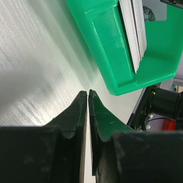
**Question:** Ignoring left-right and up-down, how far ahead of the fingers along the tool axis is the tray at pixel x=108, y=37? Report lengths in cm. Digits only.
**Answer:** 2.6

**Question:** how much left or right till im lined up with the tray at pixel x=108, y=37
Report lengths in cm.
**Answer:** 1.5 to the right

